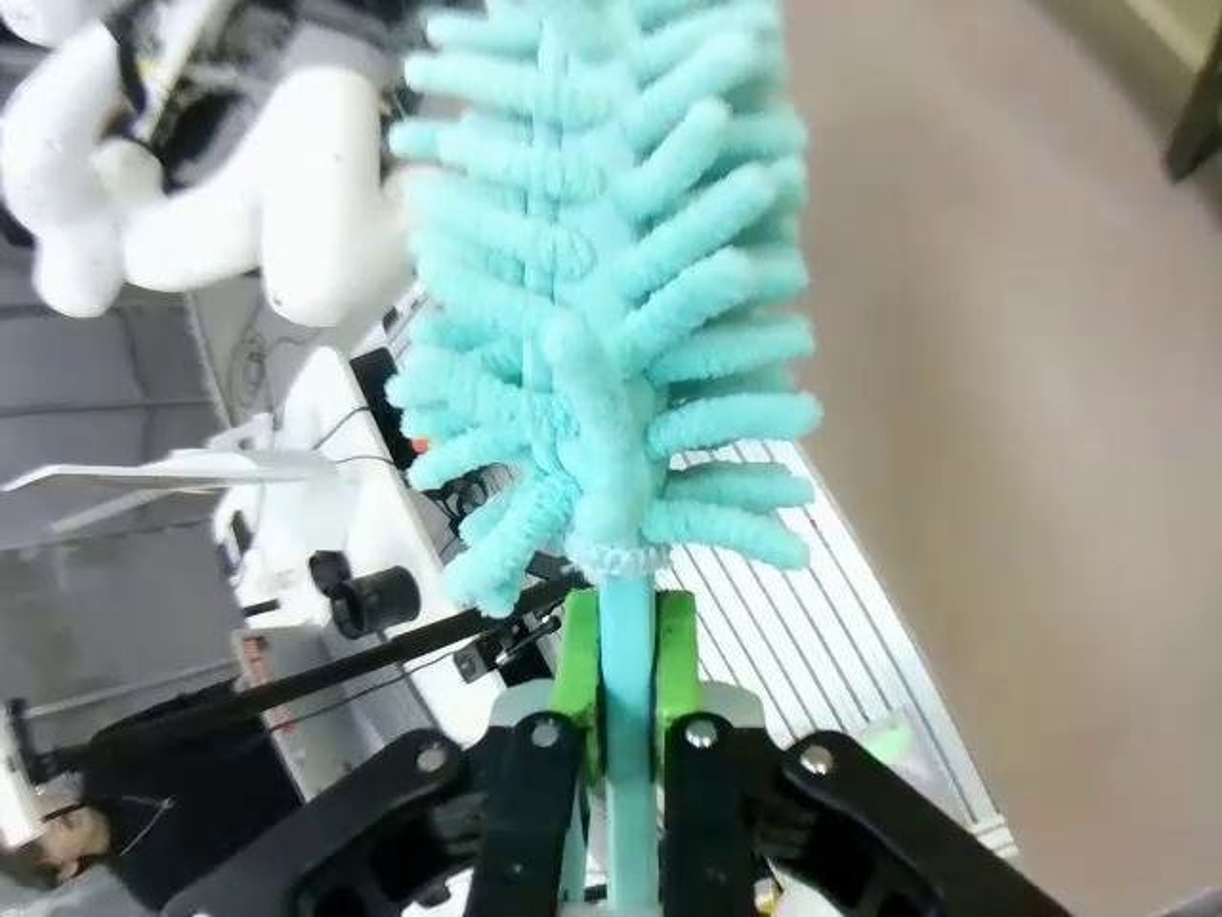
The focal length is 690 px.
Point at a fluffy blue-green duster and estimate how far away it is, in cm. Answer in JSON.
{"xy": [604, 247], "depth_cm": 9.5}
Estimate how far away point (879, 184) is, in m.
0.504
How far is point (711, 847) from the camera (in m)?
0.080
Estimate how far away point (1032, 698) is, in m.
0.471
